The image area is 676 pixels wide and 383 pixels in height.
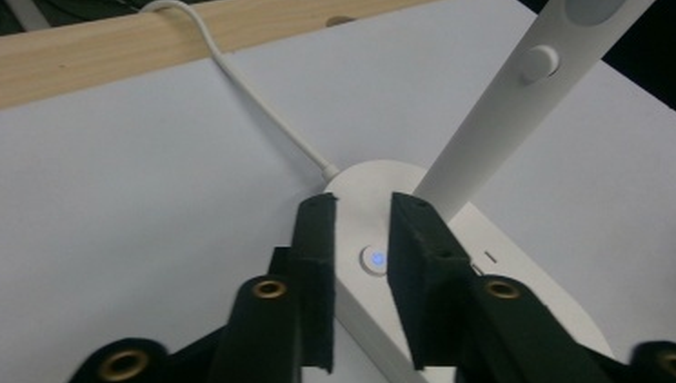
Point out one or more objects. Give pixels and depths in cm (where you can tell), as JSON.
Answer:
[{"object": "blue-lit button", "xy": [377, 258], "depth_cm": 19.0}, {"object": "wooden strip", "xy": [79, 48], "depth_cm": 29.9}, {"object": "white cord", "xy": [242, 84]}]

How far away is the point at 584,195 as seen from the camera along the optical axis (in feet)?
1.019

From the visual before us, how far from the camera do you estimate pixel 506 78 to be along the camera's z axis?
12.8 centimetres

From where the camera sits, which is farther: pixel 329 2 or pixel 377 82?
pixel 329 2

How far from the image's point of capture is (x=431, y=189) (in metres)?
0.171

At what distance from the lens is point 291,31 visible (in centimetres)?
36.9

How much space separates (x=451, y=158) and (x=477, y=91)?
0.227m

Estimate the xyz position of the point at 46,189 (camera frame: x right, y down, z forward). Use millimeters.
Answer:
(-153, -1, 201)

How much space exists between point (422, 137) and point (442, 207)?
138 millimetres

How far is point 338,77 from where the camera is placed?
1.041 feet

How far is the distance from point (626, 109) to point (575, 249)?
0.218m

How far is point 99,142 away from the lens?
0.226 metres

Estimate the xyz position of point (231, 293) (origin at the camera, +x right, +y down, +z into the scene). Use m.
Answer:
(-0.053, 0.051, 0.194)

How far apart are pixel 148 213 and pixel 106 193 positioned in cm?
2.6

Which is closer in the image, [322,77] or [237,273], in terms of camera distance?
[237,273]

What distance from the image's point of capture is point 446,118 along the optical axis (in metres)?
0.322

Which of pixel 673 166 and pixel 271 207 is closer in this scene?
pixel 271 207

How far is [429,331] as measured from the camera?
3.11 inches
